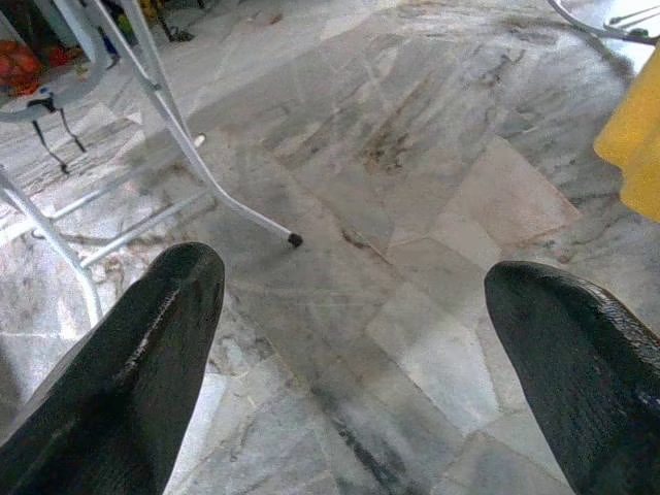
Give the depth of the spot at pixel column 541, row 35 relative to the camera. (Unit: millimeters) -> It's roughly 1339 mm from the lens.
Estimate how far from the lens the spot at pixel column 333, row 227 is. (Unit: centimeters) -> Approximately 99 cm.
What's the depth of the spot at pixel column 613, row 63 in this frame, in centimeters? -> It's about 119 cm away.
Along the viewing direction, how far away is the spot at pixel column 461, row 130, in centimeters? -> 113 cm.
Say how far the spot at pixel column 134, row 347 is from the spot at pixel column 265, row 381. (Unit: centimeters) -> About 79 cm.
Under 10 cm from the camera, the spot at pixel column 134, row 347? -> Yes
